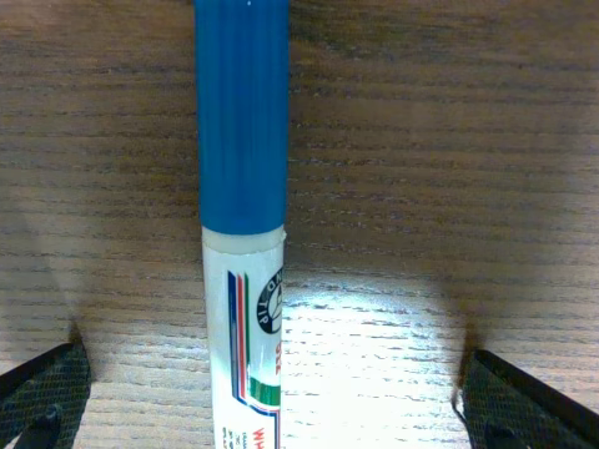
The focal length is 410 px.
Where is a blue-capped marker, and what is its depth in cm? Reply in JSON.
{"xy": [241, 25], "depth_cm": 5.8}
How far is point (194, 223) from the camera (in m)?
0.084
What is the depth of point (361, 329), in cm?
9.3
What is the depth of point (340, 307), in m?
0.090
